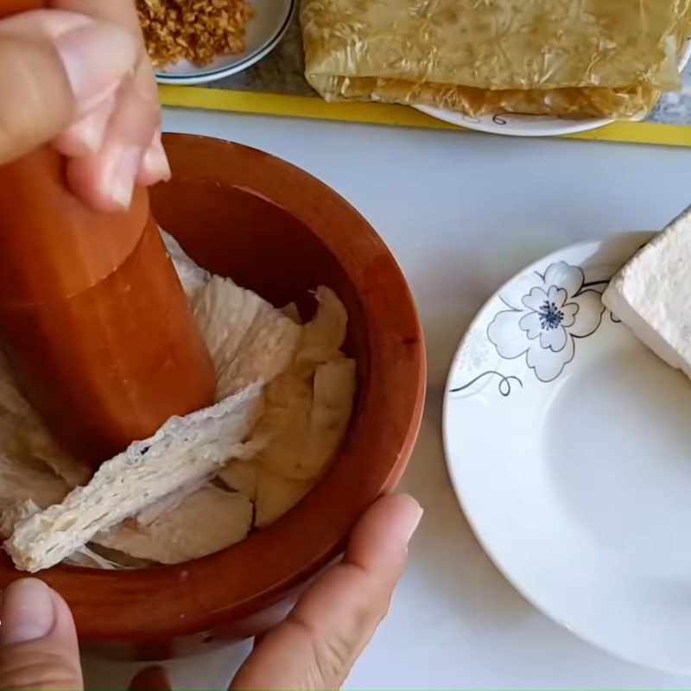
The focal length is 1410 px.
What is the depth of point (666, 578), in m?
0.50
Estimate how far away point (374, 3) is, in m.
0.58
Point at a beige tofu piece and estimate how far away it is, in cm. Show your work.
Pixel: (137, 479)
Opposite edges: (13, 559), (260, 402)
Size in pixels = √((260 − 13)² + (559 − 402)²) = 293 px
Real size ≈ 9.4 cm
Depth = focal length × real size / size in pixels = 1410 × 9.4 / 293 = 45.2 cm
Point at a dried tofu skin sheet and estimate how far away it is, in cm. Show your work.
Pixel: (494, 100)
Opposite edges: (313, 85), (652, 105)
Size in pixels = √((652 − 313)² + (105 − 85)²) = 340 px
Real size ≈ 13.9 cm
Depth = focal length × real size / size in pixels = 1410 × 13.9 / 340 = 57.6 cm
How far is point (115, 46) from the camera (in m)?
0.35
